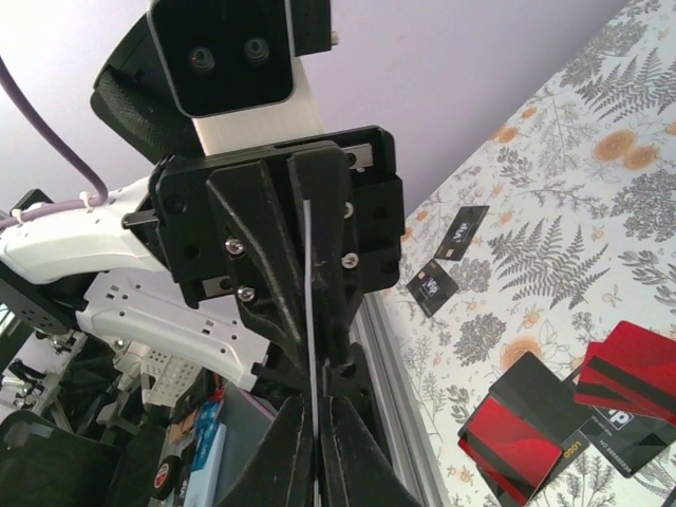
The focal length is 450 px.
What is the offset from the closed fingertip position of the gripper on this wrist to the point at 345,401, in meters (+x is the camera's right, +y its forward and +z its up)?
(0.005, -0.009, 0.006)

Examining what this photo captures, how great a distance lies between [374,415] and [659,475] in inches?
11.31

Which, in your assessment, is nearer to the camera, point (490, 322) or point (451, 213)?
point (490, 322)

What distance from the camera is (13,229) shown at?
1.284 feet

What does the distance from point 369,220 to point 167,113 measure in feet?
0.38

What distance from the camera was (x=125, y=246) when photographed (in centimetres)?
32.5

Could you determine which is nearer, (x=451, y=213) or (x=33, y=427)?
(x=451, y=213)

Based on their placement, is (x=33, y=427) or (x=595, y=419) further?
(x=33, y=427)

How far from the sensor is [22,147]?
0.63 meters

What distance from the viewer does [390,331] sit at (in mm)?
604

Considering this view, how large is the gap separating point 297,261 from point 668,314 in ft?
1.14

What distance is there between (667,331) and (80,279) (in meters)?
0.52

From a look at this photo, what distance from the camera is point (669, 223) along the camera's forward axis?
39.7cm

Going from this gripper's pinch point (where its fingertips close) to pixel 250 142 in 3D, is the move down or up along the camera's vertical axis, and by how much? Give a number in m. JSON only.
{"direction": "up", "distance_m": 0.078}

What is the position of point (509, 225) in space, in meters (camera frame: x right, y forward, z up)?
(0.202, 0.546, 0.033)

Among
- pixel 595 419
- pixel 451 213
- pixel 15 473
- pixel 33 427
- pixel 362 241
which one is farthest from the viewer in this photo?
pixel 33 427

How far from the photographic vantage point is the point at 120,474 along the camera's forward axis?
205.0 centimetres

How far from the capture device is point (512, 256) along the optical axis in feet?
1.69

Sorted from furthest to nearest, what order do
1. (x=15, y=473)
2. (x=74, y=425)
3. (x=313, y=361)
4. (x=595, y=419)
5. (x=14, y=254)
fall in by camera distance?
1. (x=74, y=425)
2. (x=15, y=473)
3. (x=14, y=254)
4. (x=595, y=419)
5. (x=313, y=361)

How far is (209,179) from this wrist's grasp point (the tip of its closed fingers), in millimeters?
96

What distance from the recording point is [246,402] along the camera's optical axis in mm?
778

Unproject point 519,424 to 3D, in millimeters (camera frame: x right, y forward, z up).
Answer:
(154, 393, -146)

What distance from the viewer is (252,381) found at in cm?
46.0

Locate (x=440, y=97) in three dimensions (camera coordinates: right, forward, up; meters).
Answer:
(0.152, 0.685, 0.232)

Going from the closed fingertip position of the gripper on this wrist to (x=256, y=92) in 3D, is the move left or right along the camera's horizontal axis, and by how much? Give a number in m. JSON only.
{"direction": "left", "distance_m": 0.026}

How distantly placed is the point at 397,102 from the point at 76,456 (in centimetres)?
225.1

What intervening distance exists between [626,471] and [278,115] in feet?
1.09
